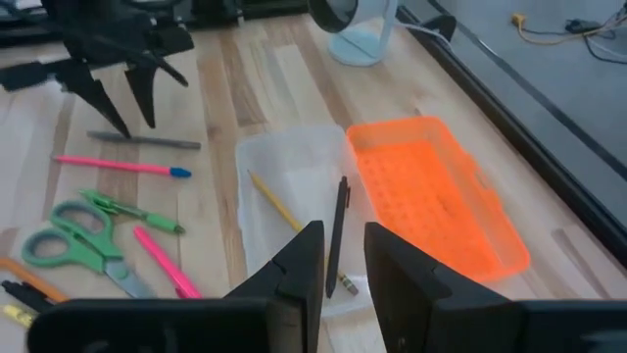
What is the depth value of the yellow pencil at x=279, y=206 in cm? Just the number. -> 35.7
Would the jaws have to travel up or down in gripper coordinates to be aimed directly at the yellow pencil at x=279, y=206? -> down
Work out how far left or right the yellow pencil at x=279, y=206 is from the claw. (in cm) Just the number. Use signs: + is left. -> 5.0
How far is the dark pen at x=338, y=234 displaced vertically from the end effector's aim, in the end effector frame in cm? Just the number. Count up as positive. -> -11.3
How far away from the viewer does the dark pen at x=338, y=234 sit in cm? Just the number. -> 32.9
